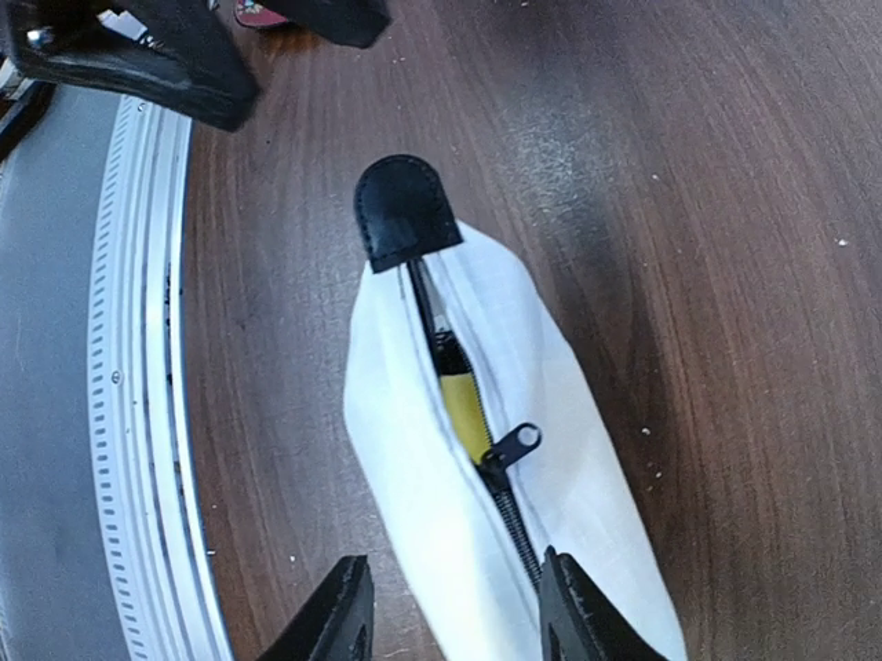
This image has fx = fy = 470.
Operator: How far does the TCP still need to travel forward to reach the level of the white pouch at (451, 540)? Roughly is fine.
Robot: 2 cm in the pointing direction.
